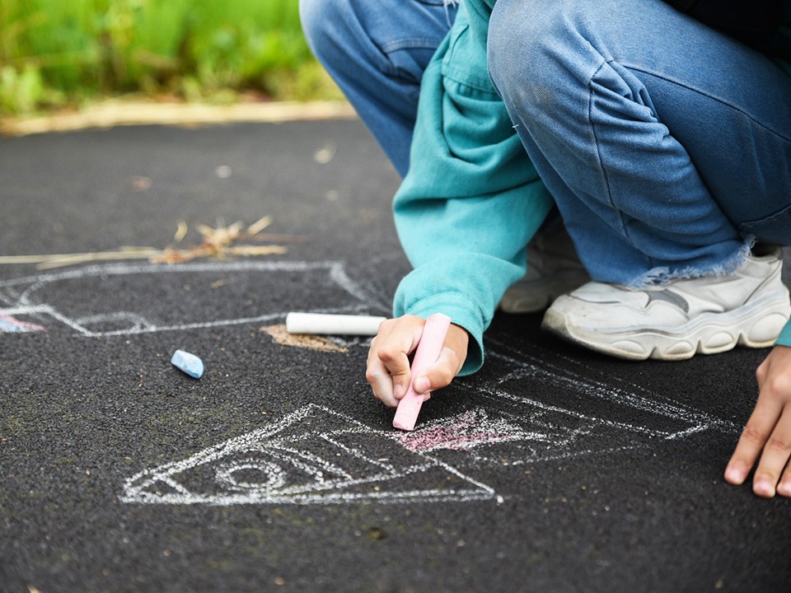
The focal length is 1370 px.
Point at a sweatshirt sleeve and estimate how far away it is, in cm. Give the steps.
Pixel: (465, 193)
Endpoints: (463, 373), (465, 15)
Size in pixels = √((465 - 463)² + (373 - 15)²) = 358 px
Physical size ≈ 31.5 cm
Distance = focal length × physical size / size in pixels = 1370 × 31.5 / 358 = 120.5 cm
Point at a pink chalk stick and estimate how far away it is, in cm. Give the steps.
Pixel: (419, 365)
Endpoints: (401, 429), (441, 313)
Size in pixels = √((441 - 401)² + (429 - 313)²) = 123 px
Physical size ≈ 9.6 cm
Distance = focal length × physical size / size in pixels = 1370 × 9.6 / 123 = 106.9 cm
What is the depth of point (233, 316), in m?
1.324
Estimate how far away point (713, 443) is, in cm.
104.7
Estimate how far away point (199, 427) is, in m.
1.070
